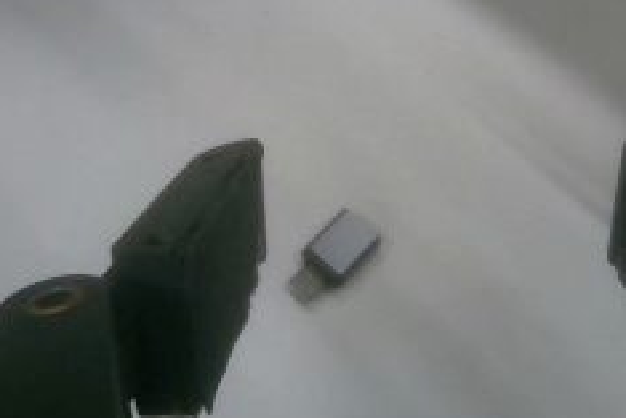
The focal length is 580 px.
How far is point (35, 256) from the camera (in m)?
0.166
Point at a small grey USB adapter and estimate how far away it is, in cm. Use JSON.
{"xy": [339, 248], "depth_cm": 16.5}
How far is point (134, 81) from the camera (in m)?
0.197
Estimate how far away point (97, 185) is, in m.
0.178
